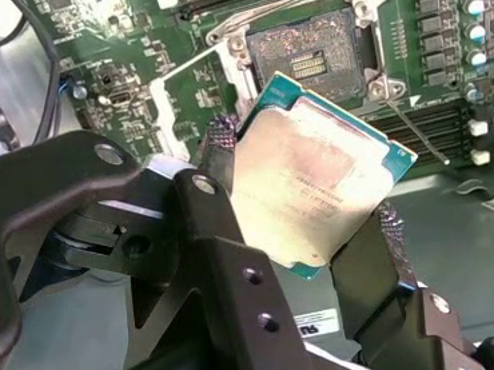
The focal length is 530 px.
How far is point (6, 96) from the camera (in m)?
0.332
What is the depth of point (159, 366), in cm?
7.2
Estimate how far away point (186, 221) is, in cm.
9.9
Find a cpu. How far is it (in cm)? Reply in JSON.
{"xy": [318, 179], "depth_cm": 14.0}
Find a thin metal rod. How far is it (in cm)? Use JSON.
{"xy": [418, 131], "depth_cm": 30.3}
